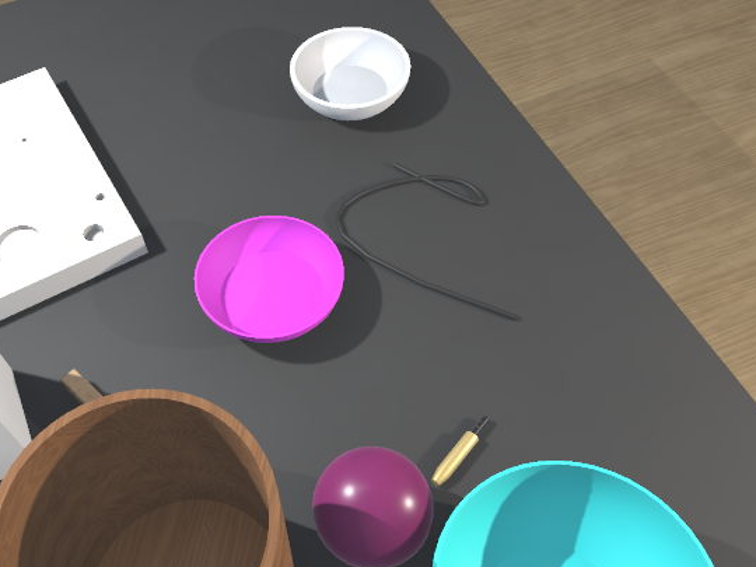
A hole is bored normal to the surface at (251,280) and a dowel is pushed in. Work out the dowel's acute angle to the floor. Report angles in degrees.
about 90 degrees
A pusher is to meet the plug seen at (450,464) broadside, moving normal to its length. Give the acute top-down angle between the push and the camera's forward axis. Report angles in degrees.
about 52 degrees
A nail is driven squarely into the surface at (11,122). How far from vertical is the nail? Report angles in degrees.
about 0 degrees
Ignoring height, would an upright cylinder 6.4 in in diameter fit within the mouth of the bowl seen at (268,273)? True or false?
false
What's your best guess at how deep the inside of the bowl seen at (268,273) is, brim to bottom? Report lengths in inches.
about 0.8 in
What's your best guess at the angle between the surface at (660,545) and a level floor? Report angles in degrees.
about 67 degrees
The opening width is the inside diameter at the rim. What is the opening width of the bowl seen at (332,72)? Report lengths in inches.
about 3.1 in
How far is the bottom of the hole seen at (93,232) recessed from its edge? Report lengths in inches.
about 0.3 in
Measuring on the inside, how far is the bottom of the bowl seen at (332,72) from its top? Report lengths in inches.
about 0.9 in
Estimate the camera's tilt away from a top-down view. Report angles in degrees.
about 35 degrees
